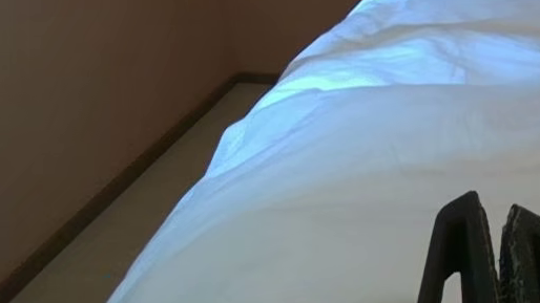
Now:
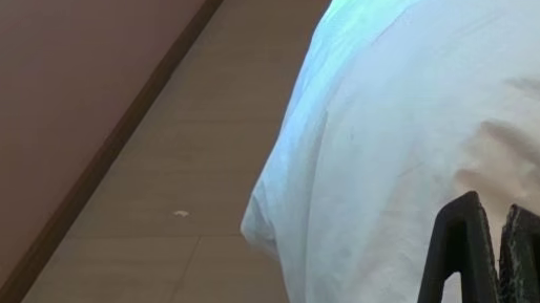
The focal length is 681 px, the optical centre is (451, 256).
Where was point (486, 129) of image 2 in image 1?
out of view
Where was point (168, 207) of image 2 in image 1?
out of view
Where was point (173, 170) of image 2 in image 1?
out of view
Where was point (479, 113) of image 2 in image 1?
out of view
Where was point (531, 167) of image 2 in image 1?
out of view
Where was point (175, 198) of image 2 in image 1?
out of view
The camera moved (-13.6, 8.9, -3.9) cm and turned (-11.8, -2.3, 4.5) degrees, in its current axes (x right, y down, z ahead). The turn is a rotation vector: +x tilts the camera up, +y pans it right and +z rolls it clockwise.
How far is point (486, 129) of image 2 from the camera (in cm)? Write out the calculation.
Same point in image 1: out of view, so can't triangulate
Depth ≈ 45.6 cm
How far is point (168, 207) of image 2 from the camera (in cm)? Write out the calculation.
Same point in image 1: out of view, so can't triangulate
Depth ≈ 131.9 cm
